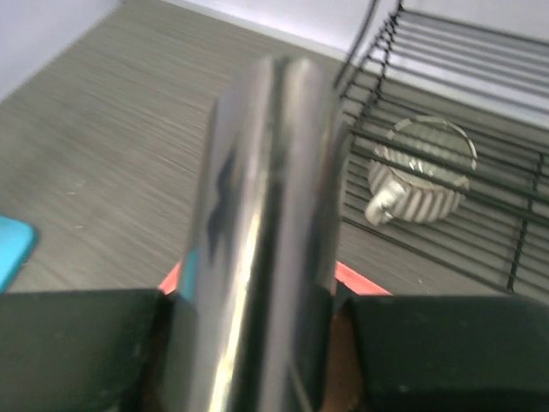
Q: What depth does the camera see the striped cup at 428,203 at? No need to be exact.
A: Approx. 317 millimetres.
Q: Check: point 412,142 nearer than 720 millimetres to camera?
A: Yes.
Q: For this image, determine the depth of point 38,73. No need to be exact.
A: Approx. 569 millimetres.
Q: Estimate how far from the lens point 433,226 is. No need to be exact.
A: Approx. 380 millimetres.
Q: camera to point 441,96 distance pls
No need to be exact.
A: Approx. 467 millimetres.
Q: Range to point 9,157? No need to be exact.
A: Approx. 487 millimetres.
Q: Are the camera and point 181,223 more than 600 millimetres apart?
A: No.
